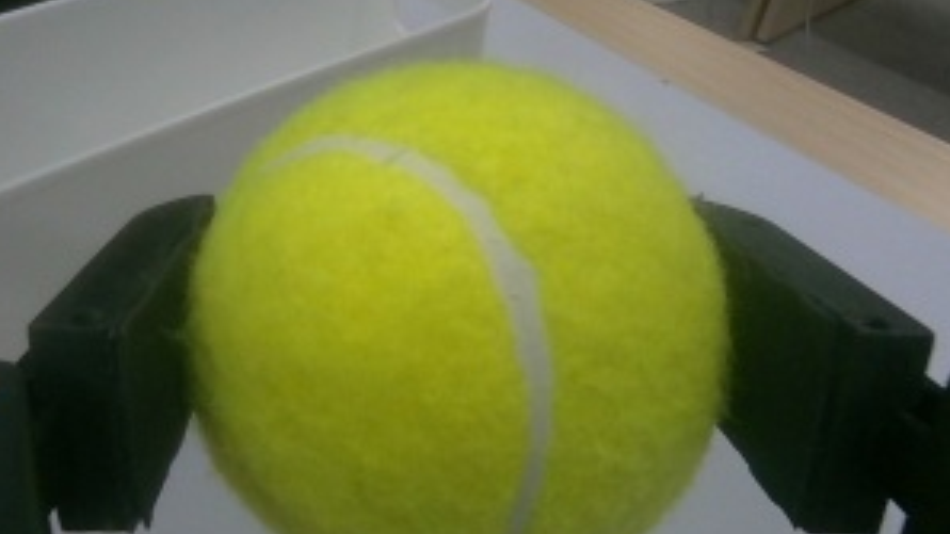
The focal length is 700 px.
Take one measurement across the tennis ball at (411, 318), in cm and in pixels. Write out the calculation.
Physical size: about 6.1 cm
Opposite edges: (190, 318), (724, 318)
Size in pixels = 724 - 190 = 534 px
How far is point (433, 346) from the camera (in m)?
0.065
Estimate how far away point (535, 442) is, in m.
0.067
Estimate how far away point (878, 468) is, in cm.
6.9
